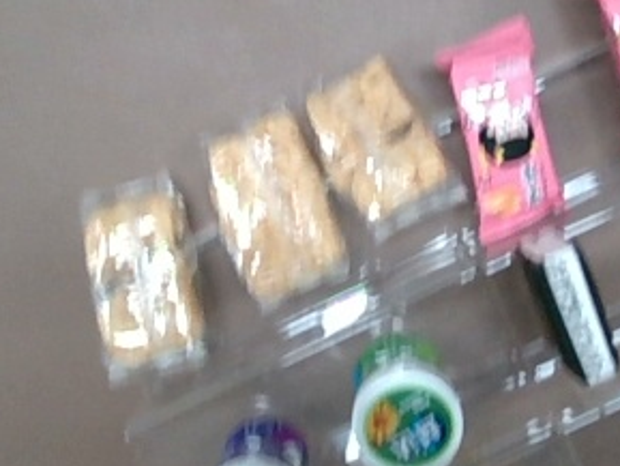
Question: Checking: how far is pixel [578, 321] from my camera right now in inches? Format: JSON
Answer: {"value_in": 16.4}

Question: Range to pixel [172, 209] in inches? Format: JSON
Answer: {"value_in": 21.0}

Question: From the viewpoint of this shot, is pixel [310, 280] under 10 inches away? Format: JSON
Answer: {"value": false}

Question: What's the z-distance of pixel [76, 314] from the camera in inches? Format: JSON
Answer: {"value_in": 22.7}

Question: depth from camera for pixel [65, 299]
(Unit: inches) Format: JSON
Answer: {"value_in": 22.7}

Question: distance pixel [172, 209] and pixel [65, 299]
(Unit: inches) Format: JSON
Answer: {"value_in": 4.3}

